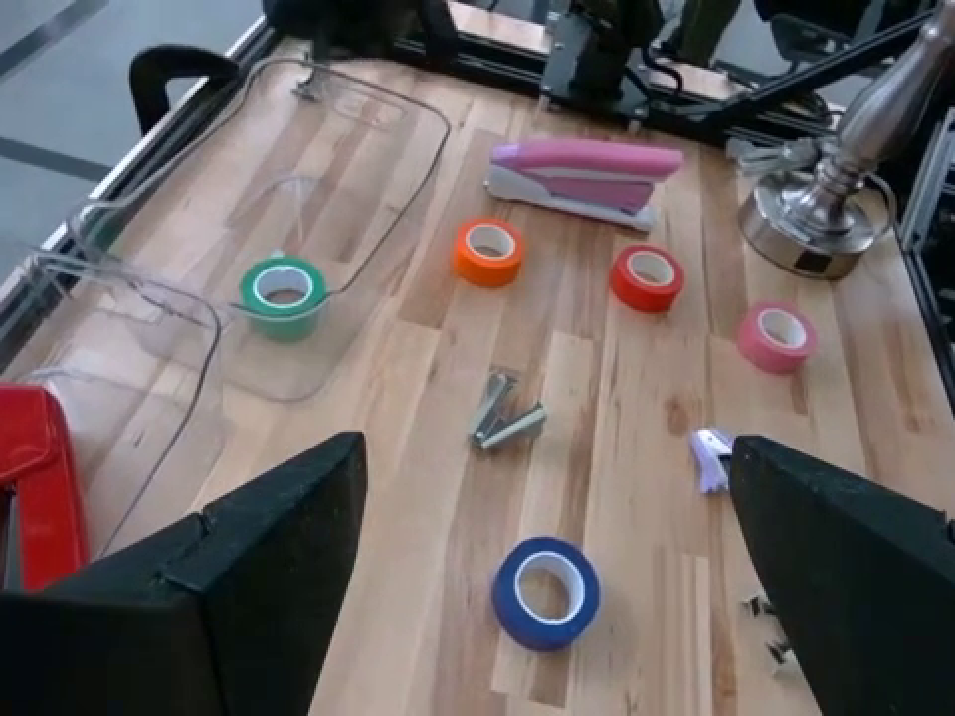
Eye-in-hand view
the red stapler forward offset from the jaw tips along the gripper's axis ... 17.7 cm
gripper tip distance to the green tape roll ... 41.6 cm
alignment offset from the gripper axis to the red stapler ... 25.2 cm left / 13.6 cm down
